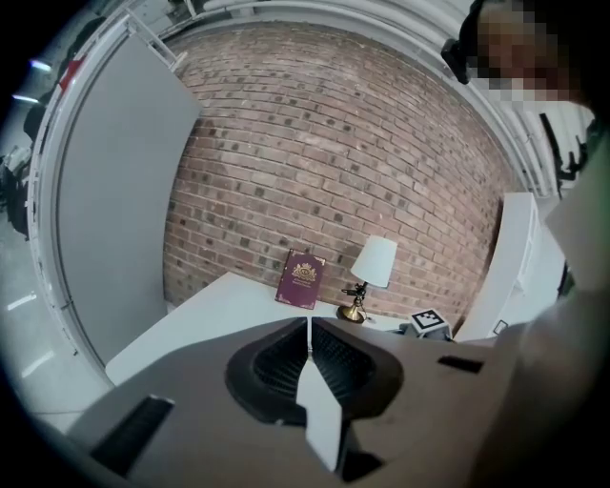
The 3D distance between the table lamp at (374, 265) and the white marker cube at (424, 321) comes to 12 inches.
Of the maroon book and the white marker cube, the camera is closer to the white marker cube.
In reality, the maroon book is 6 inches wide.
